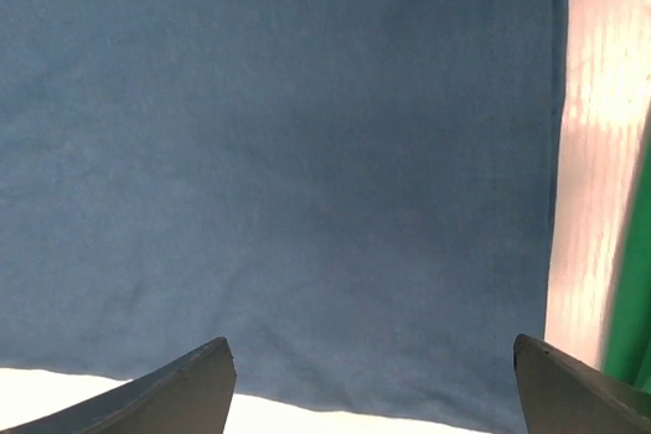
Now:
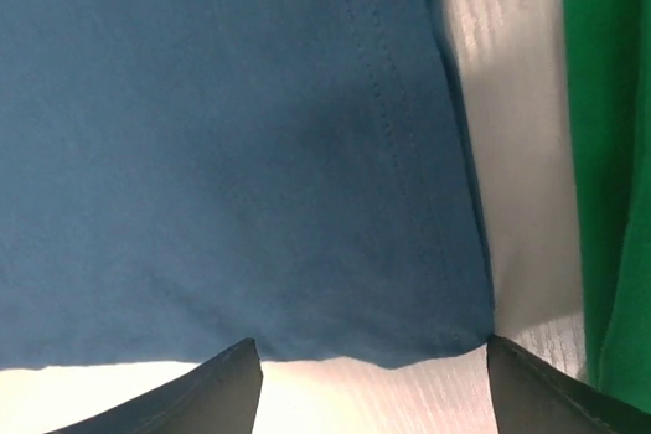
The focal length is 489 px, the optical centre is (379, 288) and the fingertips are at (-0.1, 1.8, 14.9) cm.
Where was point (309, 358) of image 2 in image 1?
[382, 415]
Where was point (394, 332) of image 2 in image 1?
[467, 405]
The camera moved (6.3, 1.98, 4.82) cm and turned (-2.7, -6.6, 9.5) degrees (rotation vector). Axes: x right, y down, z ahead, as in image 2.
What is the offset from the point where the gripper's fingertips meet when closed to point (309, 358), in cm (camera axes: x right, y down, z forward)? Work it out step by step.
In image 1: (382, 415)
Lens distortion: small
Without the rotation = (382, 415) rotated by (2.7, 6.6, -9.5) degrees = (457, 385)
Shift in x = 457 − 309 = 148 px
Pixels from centre = 457 − 379 = 78 px
Depth = (focal length × move right − pixels from centre × move ahead) ÷ shift = (489 × 6.3 − 78 × 4.82) ÷ 148 = (3080.7 − 375.96) ÷ 148 = 2704.74 ÷ 148 = 18.3 cm
Right of the camera = (x − centre x) × depth ÷ focal length = (309 − 379) × 18.3 ÷ 489 = -2.6 cm
Down from the camera = (y − centre y) × depth ÷ focal length = (358 − 288) × 18.3 ÷ 489 = 2.6 cm
From the fingertips = (right, down, depth) − fingertips = (-2.6, 2.6, 18.3) − (-0.1, 1.8, 14.9) = (-2.5, 0.8, 3.4) cm
Would closing now pinch that exact spot? no
